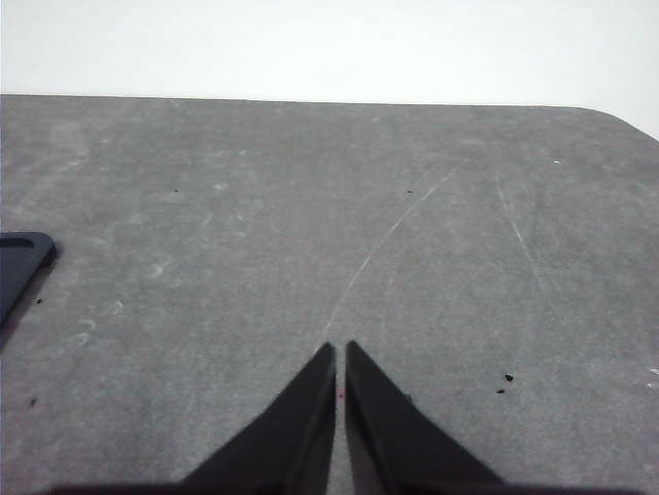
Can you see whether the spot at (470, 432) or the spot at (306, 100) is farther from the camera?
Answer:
That would be the spot at (306, 100).
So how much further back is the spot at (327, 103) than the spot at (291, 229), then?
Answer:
The gap is 29.8 centimetres.
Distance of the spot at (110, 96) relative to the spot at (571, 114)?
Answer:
approx 67.7 centimetres
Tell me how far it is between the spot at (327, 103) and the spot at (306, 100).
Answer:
About 3.2 centimetres.
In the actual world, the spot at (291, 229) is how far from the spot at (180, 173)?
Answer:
About 15.3 centimetres.
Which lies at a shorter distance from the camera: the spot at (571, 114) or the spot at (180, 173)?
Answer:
The spot at (180, 173) is closer.
